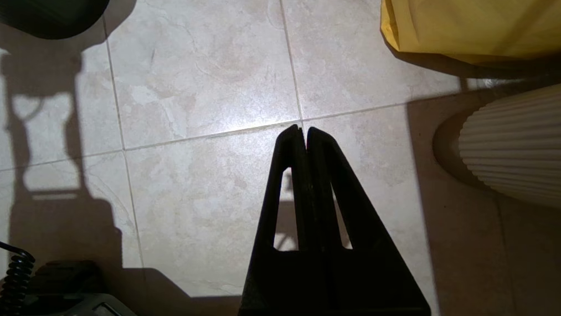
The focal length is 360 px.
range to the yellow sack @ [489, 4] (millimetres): 391
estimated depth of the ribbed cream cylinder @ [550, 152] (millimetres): 355
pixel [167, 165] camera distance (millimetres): 598
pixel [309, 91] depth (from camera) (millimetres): 595
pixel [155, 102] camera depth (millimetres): 599
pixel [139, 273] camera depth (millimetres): 599
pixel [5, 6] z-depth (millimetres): 458
